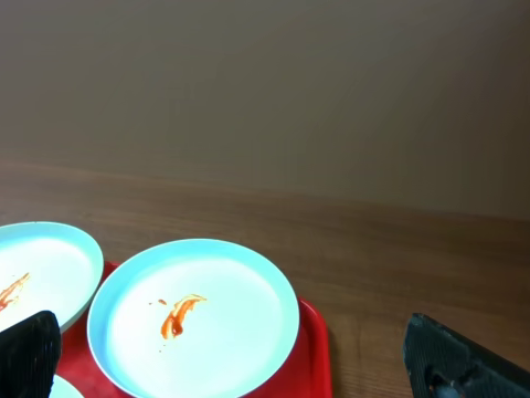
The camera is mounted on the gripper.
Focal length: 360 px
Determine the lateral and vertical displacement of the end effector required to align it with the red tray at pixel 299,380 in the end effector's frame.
5.4cm to the right and 18.2cm down
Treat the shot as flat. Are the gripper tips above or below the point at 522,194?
below
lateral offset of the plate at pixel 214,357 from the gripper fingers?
1.5cm to the left
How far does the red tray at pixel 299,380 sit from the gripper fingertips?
23.0cm
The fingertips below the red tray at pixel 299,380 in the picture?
no
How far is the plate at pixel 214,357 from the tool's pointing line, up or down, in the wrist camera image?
16.9cm down
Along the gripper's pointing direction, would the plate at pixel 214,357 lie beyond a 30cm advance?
no
